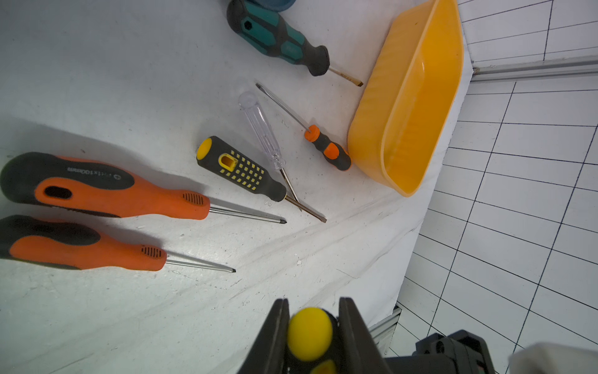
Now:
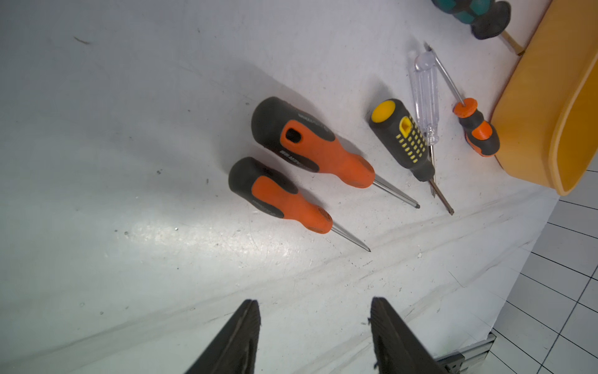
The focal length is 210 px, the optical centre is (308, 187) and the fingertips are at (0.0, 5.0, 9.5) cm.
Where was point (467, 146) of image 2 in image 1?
[327, 163]
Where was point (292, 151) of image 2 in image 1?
[64, 206]
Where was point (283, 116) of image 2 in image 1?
[41, 174]
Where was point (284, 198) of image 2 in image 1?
[70, 252]
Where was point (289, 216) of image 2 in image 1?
[89, 266]
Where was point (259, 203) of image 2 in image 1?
[33, 263]
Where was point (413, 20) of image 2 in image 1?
[236, 61]
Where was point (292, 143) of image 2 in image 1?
[59, 200]
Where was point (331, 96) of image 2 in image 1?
[142, 136]
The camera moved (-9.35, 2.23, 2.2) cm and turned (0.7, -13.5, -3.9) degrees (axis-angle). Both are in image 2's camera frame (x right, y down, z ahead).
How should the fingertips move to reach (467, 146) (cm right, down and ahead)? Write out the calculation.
In image 1: (327, 163)
Lens distortion: small
With the camera's turn undone = (327, 163) rotated by (-0.7, 13.5, 3.9) degrees = (380, 168)
Parallax in x = 380 - 467 = -87 px
Pixels from centre = 380 - 308 = 72 px
Depth = (focal length · move right - pixels from centre · move ahead) / parallax = (210 · (-9.35) - 72 · 2.2) / (-87) = (-1963.5 - 158.4) / (-87) = -2121.9 / (-87) = 24.4 cm
Right of the camera ≈ 18.4 cm
Down from the camera ≈ -4.5 cm
From the fingertips = (right, down, depth) - fingertips = (18.4, -4.5, 24.4) - (0.0, 5.0, 9.5) = (18.4, -9.5, 14.9) cm
Would the fingertips close on that exact spot? no
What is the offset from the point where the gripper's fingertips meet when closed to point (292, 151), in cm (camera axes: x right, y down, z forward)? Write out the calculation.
In image 1: (64, 206)
Lens distortion: small
With the camera's turn undone = (64, 206) rotated by (-0.7, 13.5, 3.9) degrees = (156, 193)
Parallax in x = 156 - 292 = -136 px
Pixels from centre = 156 - 308 = -152 px
Depth = (focal length · move right - pixels from centre · move ahead) / parallax = (210 · (-9.35) - (-152) · 2.2) / (-136) = (-1963.5 - (-334.4)) / (-136) = -1629.1 / (-136) = 12.0 cm
Right of the camera = (x - centre x) · depth / focal length = (292 - 308) · 12.0 / 210 = -0.9 cm
Down from the camera = (y - centre y) · depth / focal length = (151 - 187) · 12.0 / 210 = -2.1 cm
From the fingertips = (right, down, depth) - fingertips = (-0.9, -2.1, 12.0) - (0.0, 5.0, 9.5) = (-0.9, -7.1, 2.5) cm
Would the fingertips close on that exact spot? no
